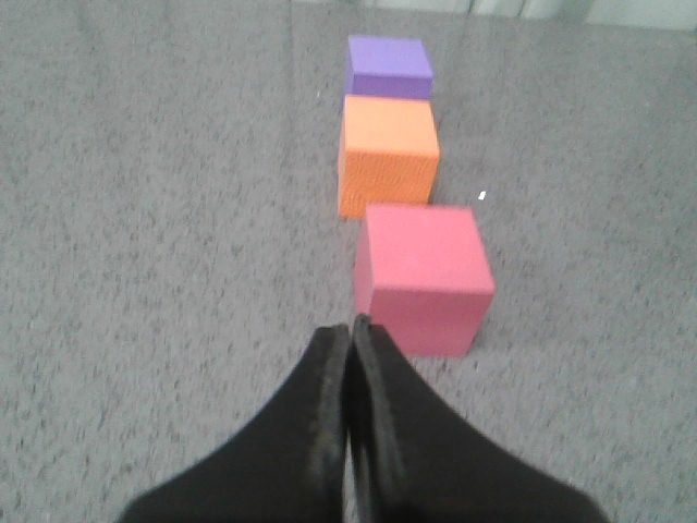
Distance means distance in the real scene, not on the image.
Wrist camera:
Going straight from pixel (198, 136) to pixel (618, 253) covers 320 mm.
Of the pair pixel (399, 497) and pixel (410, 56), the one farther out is pixel (410, 56).
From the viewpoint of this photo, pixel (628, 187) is 423 mm away.
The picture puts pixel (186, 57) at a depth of 508 mm.
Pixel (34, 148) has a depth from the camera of 392 mm.
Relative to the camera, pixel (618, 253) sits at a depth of 369 mm.
